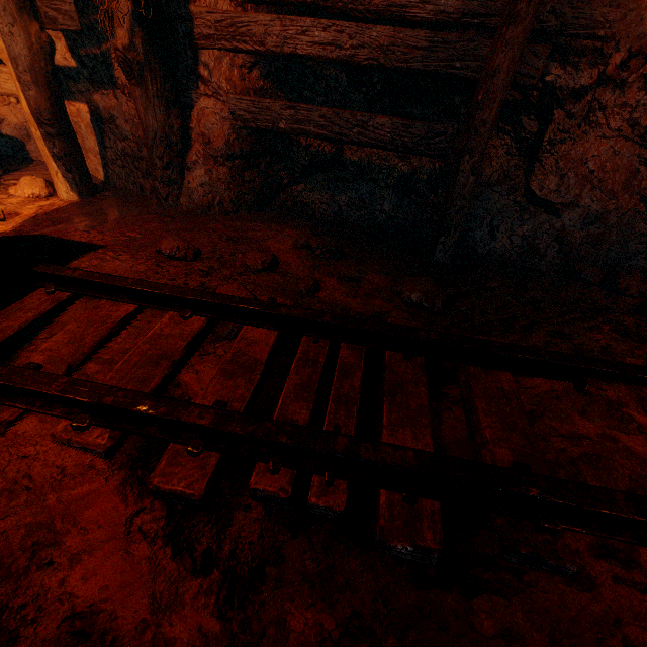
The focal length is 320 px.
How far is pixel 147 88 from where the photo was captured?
2.55 m

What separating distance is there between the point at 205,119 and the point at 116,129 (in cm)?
129

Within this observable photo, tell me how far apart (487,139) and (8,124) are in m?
5.33

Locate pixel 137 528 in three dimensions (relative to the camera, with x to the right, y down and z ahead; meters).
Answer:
(-0.59, 0.65, 1.02)

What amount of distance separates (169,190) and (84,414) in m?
2.51

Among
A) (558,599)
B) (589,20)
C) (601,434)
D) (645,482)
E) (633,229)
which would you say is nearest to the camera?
(558,599)

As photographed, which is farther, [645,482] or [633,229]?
[633,229]

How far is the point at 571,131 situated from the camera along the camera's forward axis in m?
2.69

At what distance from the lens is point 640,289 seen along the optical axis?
9.12 feet

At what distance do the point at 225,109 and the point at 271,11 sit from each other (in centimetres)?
78

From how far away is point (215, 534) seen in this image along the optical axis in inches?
42.8

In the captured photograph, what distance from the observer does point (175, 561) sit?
1.00m

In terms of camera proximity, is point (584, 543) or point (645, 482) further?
point (645, 482)

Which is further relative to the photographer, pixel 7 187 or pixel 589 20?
pixel 7 187

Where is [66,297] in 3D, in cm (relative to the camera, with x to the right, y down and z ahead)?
(-145, -15, 182)

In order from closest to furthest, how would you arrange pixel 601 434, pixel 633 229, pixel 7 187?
pixel 601 434
pixel 633 229
pixel 7 187

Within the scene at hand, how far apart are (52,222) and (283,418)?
312 cm

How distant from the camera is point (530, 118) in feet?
8.91

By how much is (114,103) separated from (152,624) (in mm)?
4211

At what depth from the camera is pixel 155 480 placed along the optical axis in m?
1.07

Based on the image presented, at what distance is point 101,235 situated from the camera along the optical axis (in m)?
2.58

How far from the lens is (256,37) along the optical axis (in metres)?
2.51

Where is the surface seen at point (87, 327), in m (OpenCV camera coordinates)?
(-1.19, 0.02, 1.63)
